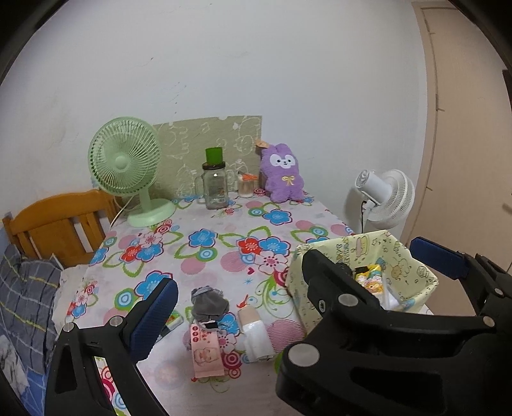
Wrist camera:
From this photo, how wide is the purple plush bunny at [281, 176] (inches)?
approx. 4.8 inches
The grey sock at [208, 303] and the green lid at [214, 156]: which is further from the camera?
the green lid
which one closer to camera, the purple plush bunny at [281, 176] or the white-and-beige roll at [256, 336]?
the white-and-beige roll
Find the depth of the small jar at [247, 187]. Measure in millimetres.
approx. 669 millimetres
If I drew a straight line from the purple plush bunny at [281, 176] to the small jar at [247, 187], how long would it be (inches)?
approx. 4.9 inches
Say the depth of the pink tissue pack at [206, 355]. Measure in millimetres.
approx. 217 millimetres
